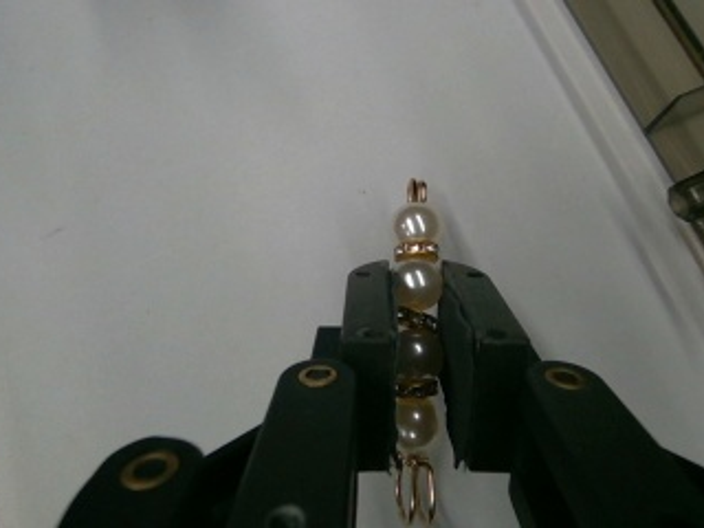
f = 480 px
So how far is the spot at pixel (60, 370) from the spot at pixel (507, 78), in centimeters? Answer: 14.8 cm or so.
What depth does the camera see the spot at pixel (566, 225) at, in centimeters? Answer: Around 12.6 cm.
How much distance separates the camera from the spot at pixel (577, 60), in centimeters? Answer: Close to 13.7 cm.
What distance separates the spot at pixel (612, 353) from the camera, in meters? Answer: That's 0.117 m.
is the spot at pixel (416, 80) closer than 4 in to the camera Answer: No.
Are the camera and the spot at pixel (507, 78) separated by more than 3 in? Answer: Yes.
